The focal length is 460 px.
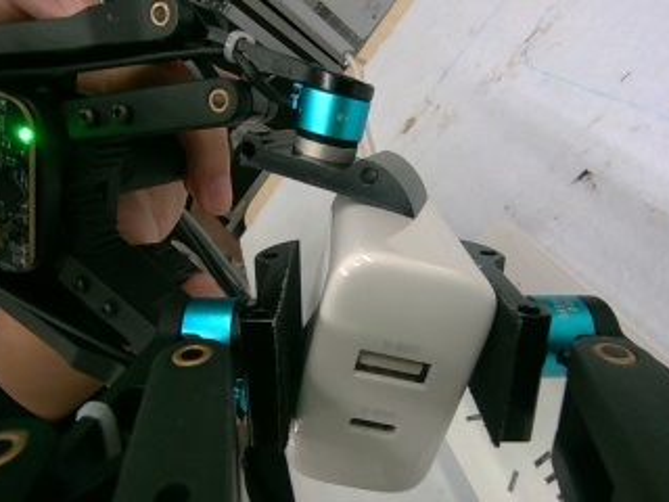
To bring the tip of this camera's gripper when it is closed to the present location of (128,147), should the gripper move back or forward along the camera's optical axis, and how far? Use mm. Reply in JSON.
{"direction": "forward", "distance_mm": 30}

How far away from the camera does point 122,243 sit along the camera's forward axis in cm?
13.9

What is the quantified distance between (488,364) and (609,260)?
158 mm

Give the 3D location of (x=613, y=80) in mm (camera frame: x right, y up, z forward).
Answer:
(148, 90, 241)

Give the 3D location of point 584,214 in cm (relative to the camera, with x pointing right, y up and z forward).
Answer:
(12.2, 1.8, 22.2)

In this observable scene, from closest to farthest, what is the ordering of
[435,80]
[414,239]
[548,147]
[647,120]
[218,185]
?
[414,239] → [218,185] → [647,120] → [548,147] → [435,80]

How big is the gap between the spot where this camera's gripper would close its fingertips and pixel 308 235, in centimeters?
31.0

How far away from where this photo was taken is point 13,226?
0.123 metres

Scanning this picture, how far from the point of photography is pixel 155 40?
0.108 m

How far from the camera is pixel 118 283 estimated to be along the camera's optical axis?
12.8 cm

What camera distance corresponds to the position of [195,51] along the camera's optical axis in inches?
4.31

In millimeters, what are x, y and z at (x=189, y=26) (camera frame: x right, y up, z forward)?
(-35, 54, 107)

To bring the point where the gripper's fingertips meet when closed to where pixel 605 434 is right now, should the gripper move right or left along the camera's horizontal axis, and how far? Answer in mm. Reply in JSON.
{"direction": "right", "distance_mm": 25}

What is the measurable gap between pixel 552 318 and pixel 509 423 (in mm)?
19

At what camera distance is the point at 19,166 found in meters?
0.118

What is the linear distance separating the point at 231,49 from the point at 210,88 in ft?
0.035

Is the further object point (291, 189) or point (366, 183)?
point (291, 189)

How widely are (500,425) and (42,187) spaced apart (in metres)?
0.123

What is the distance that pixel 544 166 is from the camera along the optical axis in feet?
0.827

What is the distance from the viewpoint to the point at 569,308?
0.257ft

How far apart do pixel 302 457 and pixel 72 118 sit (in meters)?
0.101

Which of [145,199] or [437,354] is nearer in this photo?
[437,354]

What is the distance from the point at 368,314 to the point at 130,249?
0.310 ft

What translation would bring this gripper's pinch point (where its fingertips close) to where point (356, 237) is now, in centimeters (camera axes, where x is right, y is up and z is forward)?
(-0.3, 0.9, -2.9)

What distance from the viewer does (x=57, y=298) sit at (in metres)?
0.135

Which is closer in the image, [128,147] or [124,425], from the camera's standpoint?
[124,425]

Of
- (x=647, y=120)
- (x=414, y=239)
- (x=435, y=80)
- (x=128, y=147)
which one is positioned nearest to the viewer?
(x=414, y=239)
